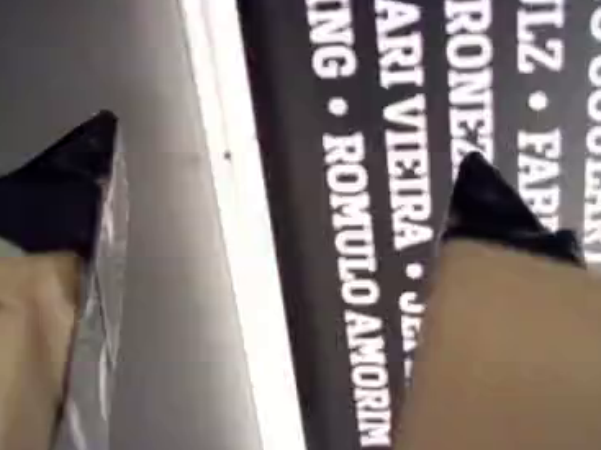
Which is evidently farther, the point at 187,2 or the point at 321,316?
the point at 321,316

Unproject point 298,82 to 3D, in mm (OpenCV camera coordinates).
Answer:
(-1, -92, 558)

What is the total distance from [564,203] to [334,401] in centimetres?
26.2

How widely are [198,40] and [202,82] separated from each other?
2.5cm

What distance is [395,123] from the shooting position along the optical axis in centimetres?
57.0

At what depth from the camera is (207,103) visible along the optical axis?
0.505 meters

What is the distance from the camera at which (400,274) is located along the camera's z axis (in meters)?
0.649

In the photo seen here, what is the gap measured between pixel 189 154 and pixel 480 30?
189 mm

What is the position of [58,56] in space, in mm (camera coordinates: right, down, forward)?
(-111, -78, 391)

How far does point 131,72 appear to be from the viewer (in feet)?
1.464

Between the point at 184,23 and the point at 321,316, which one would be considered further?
the point at 321,316

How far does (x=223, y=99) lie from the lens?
1.673 ft

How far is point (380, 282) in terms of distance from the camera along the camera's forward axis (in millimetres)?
657

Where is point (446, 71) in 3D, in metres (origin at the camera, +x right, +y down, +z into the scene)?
(0.090, -0.096, 0.542)

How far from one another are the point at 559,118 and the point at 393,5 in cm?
13.0

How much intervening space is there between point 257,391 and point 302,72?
8.94 inches

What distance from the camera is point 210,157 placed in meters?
0.520

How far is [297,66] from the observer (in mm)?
550

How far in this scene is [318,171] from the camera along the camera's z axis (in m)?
0.601

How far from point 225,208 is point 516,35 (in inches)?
8.08
